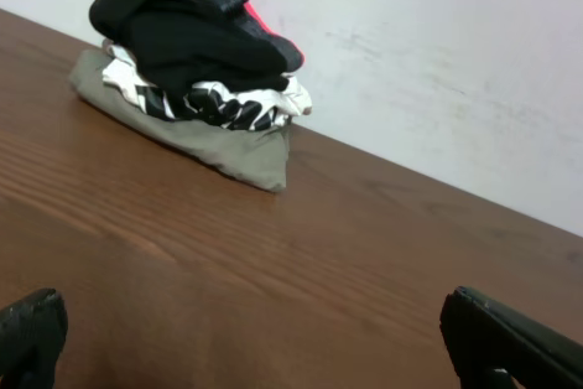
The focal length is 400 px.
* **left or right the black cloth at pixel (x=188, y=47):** left
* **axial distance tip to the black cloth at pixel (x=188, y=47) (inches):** 14.2
